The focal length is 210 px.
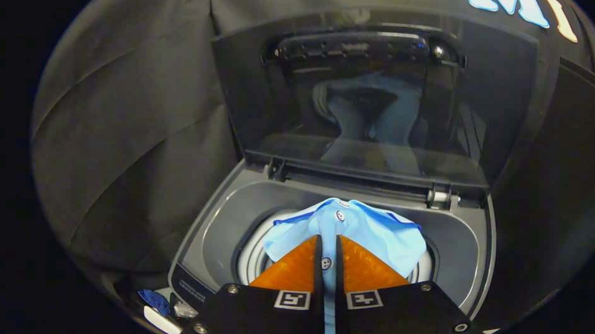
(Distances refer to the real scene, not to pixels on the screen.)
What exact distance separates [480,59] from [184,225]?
921mm

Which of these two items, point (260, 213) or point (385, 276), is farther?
point (260, 213)

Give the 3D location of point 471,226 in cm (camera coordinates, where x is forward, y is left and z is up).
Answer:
(17.0, -19.9, -8.9)

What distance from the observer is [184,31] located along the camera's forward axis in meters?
0.435

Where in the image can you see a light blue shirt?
(378, 231)

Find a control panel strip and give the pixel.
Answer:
[193, 288]

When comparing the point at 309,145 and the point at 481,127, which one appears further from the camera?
the point at 309,145

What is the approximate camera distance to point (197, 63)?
20.66 inches

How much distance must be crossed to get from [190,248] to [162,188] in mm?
484

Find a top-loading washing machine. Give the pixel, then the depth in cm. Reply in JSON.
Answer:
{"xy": [220, 225], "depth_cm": 27.9}

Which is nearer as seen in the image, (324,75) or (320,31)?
(320,31)

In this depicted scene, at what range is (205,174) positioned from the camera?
0.696 meters

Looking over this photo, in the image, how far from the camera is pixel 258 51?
7.36 inches

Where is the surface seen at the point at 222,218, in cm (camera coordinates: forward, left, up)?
(28.3, 11.3, -8.7)

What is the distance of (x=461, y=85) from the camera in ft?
0.413

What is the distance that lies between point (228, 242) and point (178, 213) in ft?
1.683

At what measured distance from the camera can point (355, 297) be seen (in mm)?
65

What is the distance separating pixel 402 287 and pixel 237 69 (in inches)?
10.82

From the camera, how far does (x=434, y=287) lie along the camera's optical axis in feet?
0.190

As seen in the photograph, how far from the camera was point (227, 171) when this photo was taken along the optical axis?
755 millimetres
